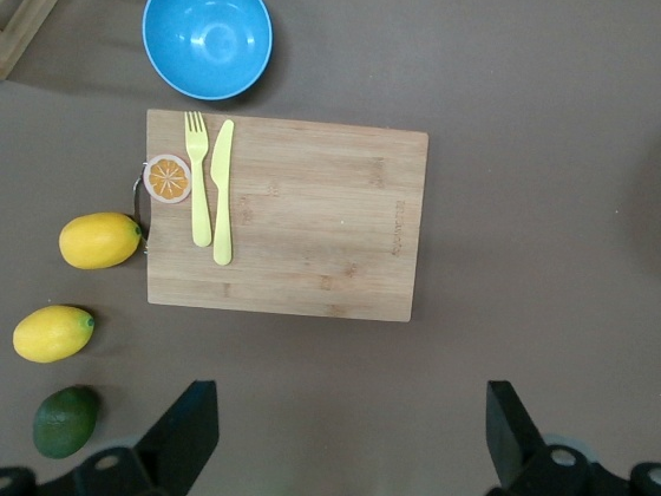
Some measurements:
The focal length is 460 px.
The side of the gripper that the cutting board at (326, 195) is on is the left.
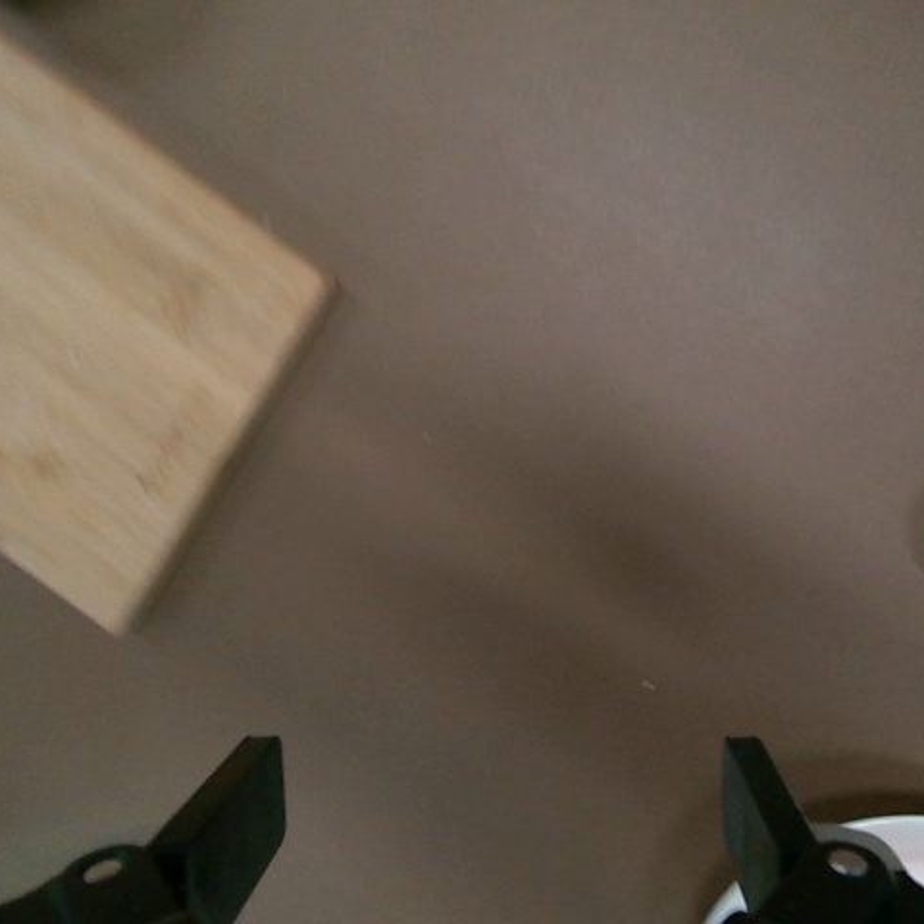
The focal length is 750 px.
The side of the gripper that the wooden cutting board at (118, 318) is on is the left.
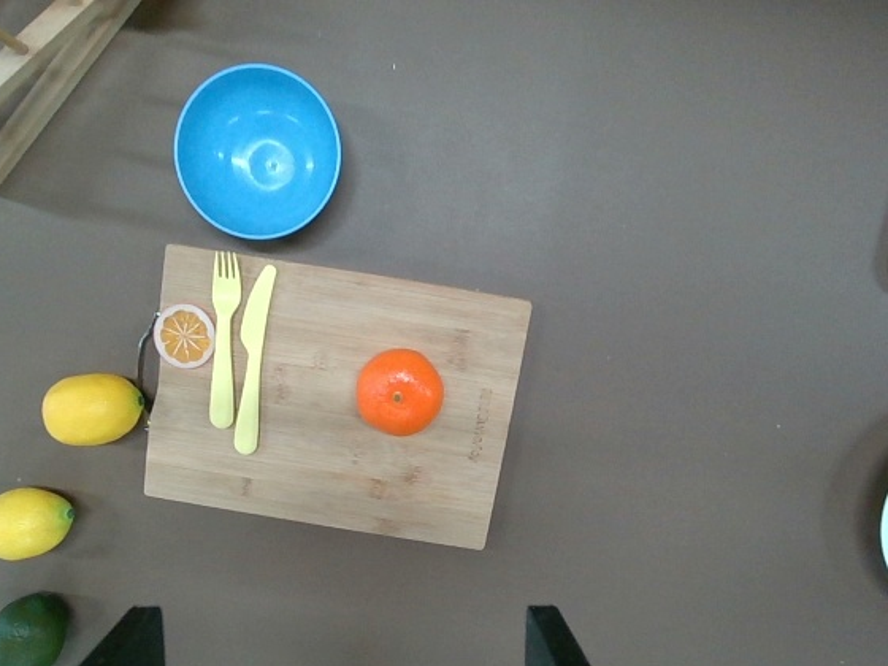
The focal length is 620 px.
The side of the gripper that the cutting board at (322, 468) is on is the left.
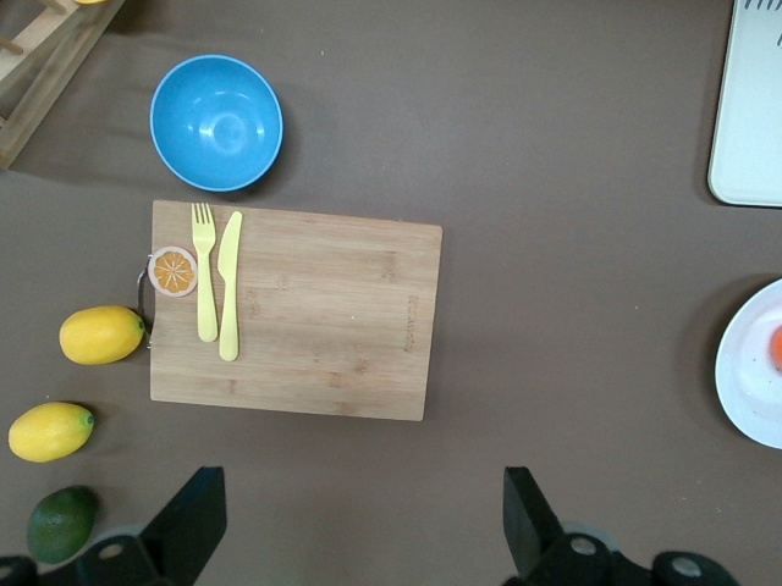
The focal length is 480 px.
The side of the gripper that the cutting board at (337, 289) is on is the left.
